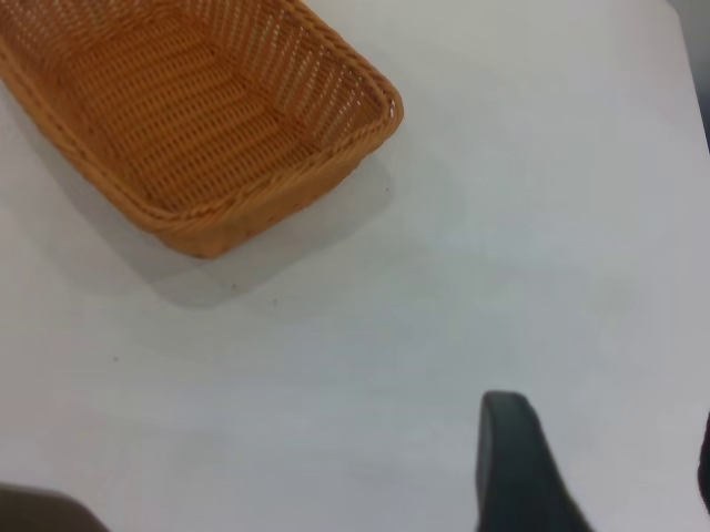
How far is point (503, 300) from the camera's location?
19.24 inches

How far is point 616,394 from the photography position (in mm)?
461

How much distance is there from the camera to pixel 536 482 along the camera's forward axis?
0.093 meters

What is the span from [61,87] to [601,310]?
17.29 inches

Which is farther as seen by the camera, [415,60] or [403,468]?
[415,60]

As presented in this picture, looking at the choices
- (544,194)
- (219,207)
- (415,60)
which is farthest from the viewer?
(415,60)

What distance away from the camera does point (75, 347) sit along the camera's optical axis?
43.7cm

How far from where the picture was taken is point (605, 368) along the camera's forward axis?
0.470 meters

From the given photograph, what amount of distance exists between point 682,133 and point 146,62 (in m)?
0.458

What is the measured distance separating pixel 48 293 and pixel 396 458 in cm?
25.4

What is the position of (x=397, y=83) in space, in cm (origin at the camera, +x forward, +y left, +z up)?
(58.6, -4.2, 16.3)

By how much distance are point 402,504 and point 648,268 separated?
0.264 meters

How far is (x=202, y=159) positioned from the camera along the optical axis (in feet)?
1.678

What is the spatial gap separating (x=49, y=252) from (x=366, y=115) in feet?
0.783

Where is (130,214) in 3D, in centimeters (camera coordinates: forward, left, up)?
(38.8, 12.5, 3.3)

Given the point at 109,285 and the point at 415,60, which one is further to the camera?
the point at 415,60

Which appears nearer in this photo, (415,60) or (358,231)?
(358,231)

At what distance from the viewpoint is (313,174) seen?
1.363 ft

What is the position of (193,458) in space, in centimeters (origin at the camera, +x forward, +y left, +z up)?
(41.0, 9.4, -11.3)

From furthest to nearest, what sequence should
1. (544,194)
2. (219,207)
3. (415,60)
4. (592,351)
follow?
(415,60) → (544,194) → (592,351) → (219,207)

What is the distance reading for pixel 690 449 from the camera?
1.468 feet

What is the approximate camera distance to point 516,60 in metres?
0.617
